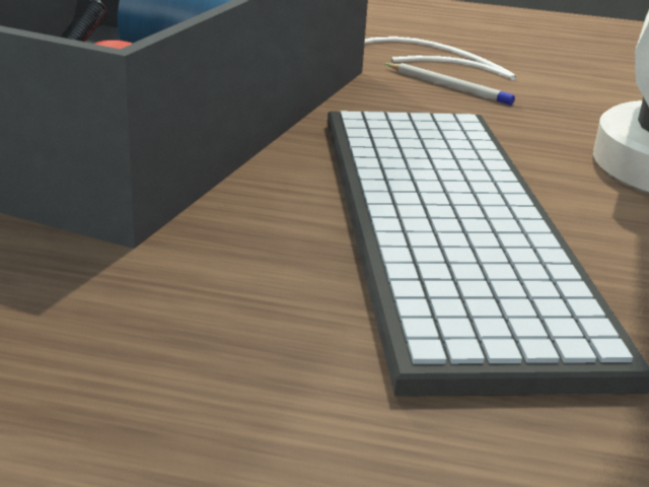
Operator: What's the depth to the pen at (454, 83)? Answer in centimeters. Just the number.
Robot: 84.6
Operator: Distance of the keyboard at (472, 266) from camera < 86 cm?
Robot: Yep
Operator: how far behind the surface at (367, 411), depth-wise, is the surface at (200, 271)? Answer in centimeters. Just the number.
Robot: 10.5
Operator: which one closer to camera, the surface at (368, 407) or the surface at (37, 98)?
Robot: surface at (368, 407)
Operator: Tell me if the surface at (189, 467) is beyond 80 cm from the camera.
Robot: Nope
